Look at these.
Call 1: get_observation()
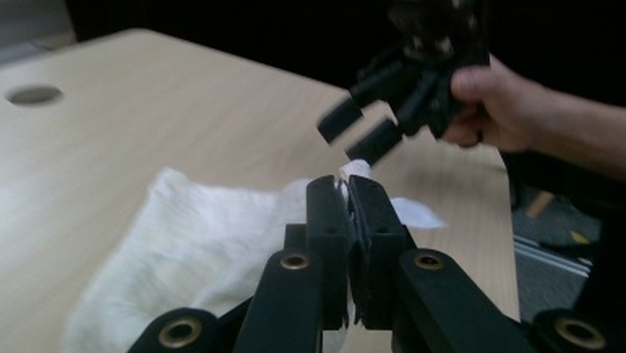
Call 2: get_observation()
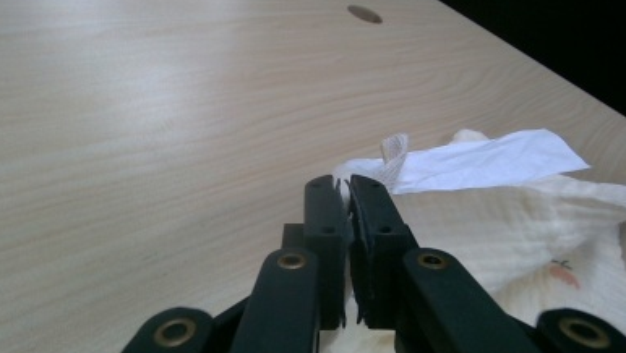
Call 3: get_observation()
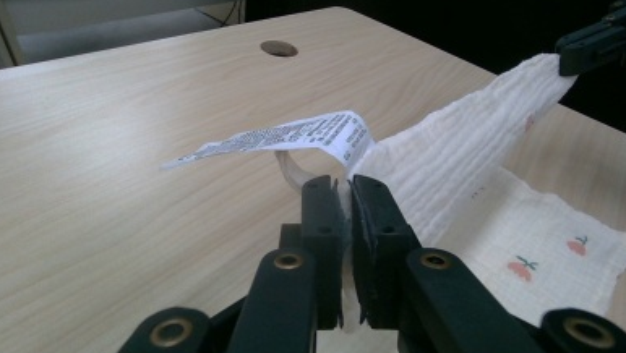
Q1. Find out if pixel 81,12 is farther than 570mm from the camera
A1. Yes

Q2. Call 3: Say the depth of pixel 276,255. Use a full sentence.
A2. The depth of pixel 276,255 is 73mm.

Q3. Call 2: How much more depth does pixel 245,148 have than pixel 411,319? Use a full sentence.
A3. The extra depth of pixel 245,148 over pixel 411,319 is 150mm.

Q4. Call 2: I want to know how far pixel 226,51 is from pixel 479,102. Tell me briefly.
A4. Straight-line distance, pixel 226,51 to pixel 479,102: 262mm.

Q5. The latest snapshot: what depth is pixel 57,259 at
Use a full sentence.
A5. Along the camera's viewing axis, pixel 57,259 is 196mm out.

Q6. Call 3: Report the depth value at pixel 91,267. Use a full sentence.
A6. Relative to the camera, pixel 91,267 sits at a depth of 197mm.

